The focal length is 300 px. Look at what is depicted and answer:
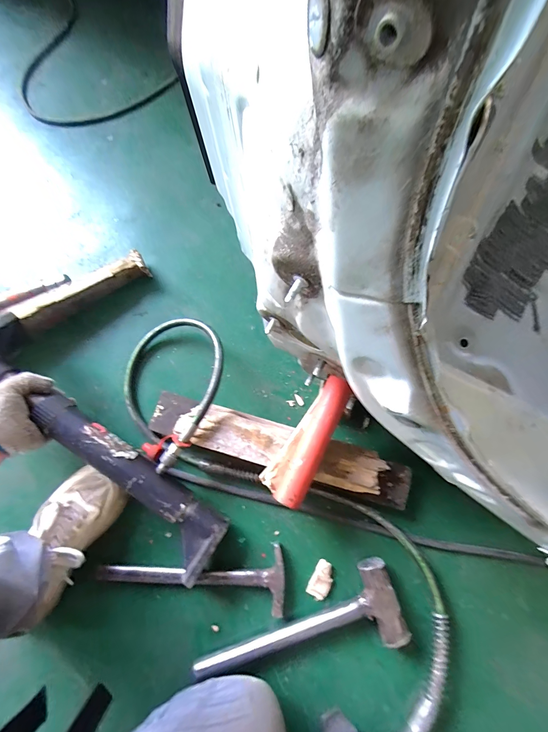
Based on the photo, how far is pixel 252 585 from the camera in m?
0.47

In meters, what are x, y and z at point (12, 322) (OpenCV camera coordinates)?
(-0.418, -0.068, 0.484)

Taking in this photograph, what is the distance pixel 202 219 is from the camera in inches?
27.27

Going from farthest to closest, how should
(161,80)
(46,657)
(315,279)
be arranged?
(161,80), (46,657), (315,279)

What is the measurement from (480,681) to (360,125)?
0.73 m

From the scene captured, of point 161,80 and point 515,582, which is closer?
point 515,582

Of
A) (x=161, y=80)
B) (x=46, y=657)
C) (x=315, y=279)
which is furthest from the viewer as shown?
(x=161, y=80)

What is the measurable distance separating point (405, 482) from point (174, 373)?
460 mm

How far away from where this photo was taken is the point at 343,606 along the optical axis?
1.507 feet

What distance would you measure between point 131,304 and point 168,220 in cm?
21.5

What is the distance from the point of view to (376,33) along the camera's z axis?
8.4 centimetres

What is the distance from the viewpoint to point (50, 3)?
0.82m

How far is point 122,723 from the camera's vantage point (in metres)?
0.42

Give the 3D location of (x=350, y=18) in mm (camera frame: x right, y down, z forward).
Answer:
(21, -96, 87)

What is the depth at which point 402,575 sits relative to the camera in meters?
0.49

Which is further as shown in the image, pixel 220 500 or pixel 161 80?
pixel 161 80

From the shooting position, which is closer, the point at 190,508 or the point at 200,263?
the point at 190,508

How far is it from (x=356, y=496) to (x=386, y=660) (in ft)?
0.79

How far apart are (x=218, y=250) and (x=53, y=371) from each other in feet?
1.34

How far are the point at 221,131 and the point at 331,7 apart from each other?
0.23m

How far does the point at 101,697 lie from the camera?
0.39 m

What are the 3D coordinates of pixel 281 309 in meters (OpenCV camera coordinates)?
(0.007, -0.053, 0.289)

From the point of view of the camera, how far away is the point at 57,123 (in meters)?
0.84
